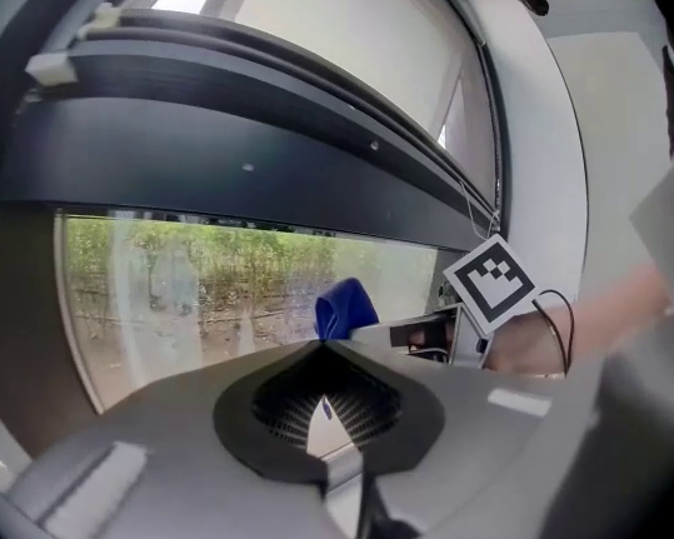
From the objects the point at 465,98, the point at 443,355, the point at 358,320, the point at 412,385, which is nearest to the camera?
the point at 412,385

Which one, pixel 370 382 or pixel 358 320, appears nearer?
pixel 370 382

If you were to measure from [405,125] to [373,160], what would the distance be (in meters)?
0.060

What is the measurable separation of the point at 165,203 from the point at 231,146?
2.01 inches

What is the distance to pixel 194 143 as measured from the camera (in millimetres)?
77

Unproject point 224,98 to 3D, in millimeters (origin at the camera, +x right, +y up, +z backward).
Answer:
(-65, 99, -73)

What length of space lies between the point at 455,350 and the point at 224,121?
0.233m

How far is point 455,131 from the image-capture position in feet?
1.850

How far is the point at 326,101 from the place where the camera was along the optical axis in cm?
9.9

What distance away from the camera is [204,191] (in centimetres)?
9.0

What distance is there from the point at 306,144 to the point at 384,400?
155mm

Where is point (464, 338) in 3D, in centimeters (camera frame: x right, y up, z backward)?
(10.3, -5.7, -13.6)

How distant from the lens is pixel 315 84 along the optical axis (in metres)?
0.095

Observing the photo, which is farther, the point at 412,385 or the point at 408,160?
the point at 408,160

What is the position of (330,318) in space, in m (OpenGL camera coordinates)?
(-0.007, -0.054, -0.208)

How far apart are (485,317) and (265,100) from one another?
21.8 cm

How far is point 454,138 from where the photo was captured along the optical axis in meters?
0.576

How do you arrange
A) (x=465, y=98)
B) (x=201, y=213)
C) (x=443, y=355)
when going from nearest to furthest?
(x=201, y=213) < (x=443, y=355) < (x=465, y=98)

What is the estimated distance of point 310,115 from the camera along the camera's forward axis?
0.335 feet

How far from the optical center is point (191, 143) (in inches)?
3.01

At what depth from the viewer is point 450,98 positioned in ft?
1.684

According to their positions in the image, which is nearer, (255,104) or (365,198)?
(255,104)

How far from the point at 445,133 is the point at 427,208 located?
68.4 centimetres
